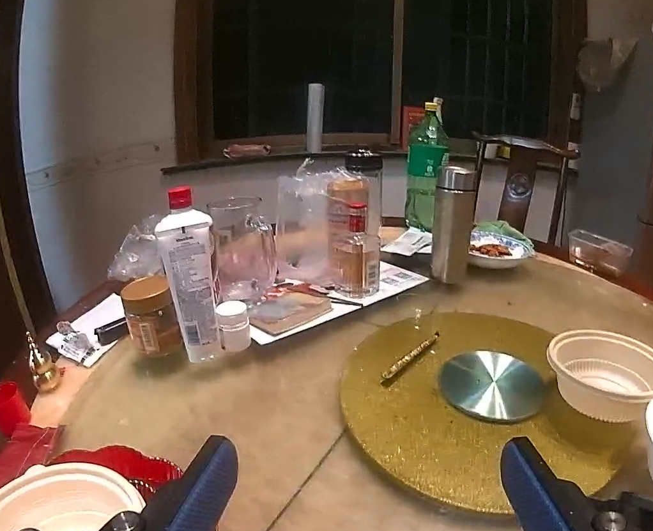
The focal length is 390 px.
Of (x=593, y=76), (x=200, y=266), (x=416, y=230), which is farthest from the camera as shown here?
(x=593, y=76)

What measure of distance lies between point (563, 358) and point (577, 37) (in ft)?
6.186

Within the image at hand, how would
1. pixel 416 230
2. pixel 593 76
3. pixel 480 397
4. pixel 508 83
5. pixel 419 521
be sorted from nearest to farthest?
pixel 419 521 < pixel 480 397 < pixel 416 230 < pixel 593 76 < pixel 508 83

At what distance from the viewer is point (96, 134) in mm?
1441

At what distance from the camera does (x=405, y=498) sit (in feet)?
0.914

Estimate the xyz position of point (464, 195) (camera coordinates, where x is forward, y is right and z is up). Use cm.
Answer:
(57.9, 20.9, 11.3)

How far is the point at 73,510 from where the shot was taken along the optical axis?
0.186 meters

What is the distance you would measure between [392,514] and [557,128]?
199.9 centimetres

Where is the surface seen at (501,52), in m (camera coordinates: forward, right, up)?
(1.639, 0.826, 1.120)

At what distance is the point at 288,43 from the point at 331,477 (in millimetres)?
1691

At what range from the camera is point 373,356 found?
1.440 feet

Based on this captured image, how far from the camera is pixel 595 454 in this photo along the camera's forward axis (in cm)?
27.2

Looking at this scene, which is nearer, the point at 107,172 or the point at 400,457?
the point at 400,457

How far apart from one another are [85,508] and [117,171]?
1.626 m

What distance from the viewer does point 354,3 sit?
146.3 centimetres

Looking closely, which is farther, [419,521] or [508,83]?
[508,83]

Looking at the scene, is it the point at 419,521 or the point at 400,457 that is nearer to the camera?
the point at 419,521

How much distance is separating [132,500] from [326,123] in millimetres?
1662

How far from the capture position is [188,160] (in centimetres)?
153.8

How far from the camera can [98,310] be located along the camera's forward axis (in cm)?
59.7

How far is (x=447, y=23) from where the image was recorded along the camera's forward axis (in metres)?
1.518

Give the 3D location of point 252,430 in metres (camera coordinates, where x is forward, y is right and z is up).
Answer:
(0.361, -0.076, -0.160)

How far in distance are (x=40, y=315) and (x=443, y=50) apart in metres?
2.120
